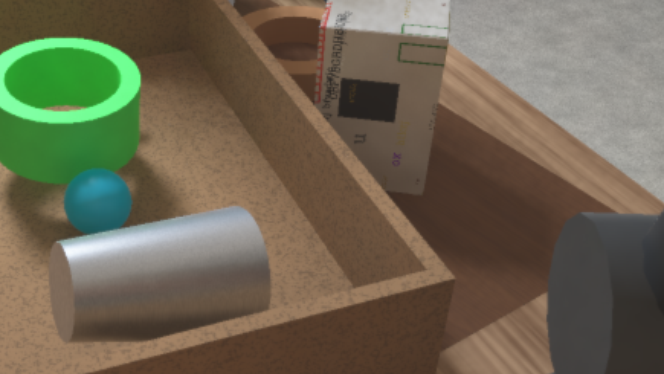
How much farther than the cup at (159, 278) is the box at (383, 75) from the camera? Approximately 5.9 inches.
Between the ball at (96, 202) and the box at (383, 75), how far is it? Approximately 7.7 inches.
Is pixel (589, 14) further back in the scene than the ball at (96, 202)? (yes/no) Yes.
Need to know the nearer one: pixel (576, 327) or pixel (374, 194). Pixel (576, 327).
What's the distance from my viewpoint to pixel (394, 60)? Approximately 23.4 inches.
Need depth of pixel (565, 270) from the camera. Approximately 16.4 inches.
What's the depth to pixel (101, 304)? Approximately 17.4 inches.
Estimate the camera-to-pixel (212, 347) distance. Approximately 16.9 inches.
